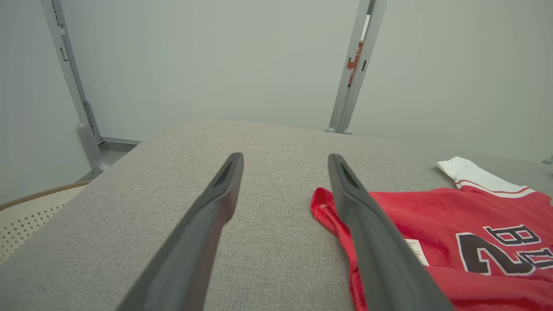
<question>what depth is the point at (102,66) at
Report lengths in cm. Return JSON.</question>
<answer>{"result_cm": 74.4}</answer>
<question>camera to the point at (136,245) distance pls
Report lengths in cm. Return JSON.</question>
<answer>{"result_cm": 20.6}</answer>
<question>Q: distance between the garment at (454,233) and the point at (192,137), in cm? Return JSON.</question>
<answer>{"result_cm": 41.3}</answer>
